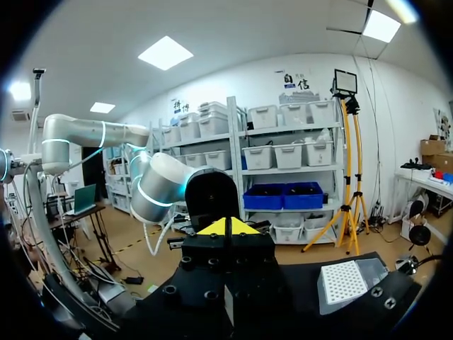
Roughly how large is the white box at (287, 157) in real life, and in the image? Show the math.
Real size ≈ 22.6 cm
Edges: (287, 144), (287, 168)
Size in the image = 168 - 144 = 24 px
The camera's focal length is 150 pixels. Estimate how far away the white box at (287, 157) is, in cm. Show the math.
Distance = focal length * real size / size in the image = 150 * 22.6 / 24 = 141.2 cm
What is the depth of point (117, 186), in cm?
293.2
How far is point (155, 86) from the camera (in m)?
2.391
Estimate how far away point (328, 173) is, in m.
1.688
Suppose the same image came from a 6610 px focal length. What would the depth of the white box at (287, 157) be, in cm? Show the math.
Distance = focal length * real size / size in the image = 6610 * 22.6 / 24 = 6224.4 cm
